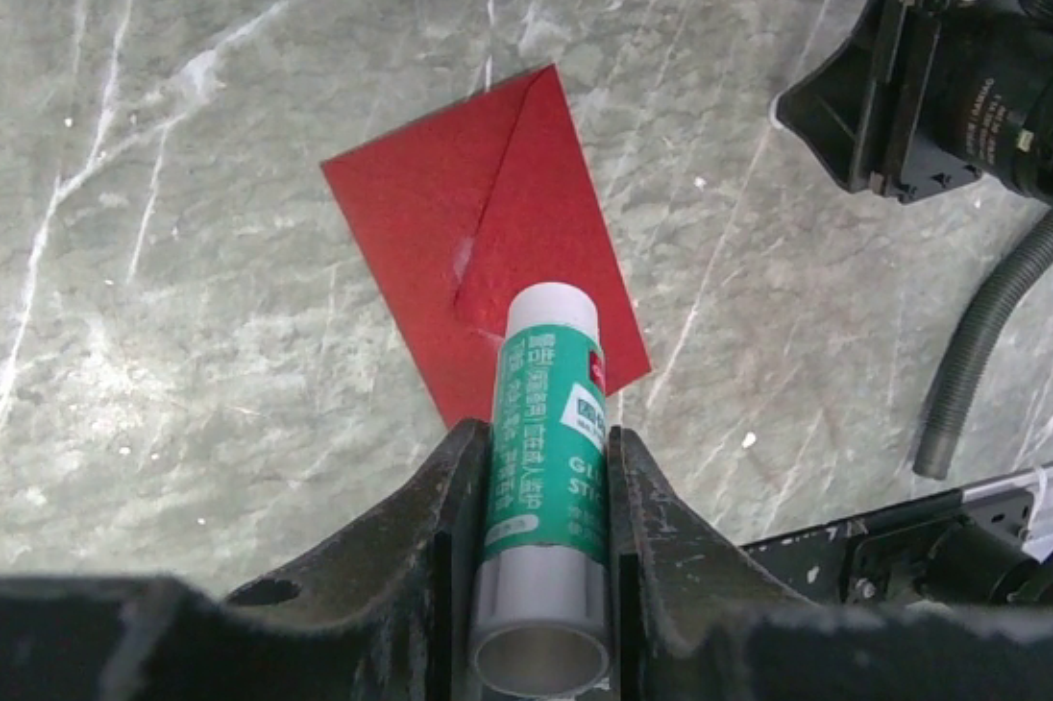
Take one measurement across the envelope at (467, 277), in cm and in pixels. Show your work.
Physical size ~ 10.9 cm
Edges: (391, 310), (603, 219)
Apparent size = sqrt((603 - 391)**2 + (310 - 219)**2) = 231 px
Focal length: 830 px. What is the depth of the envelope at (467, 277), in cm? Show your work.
Distance = focal length * physical size / apparent size = 830 * 10.9 / 231 = 39.2 cm
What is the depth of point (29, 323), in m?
0.297
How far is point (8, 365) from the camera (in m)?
0.298
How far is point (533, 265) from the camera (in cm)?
38.7
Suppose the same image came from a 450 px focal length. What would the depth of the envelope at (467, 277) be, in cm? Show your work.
Distance = focal length * physical size / apparent size = 450 * 10.9 / 231 = 21.2 cm
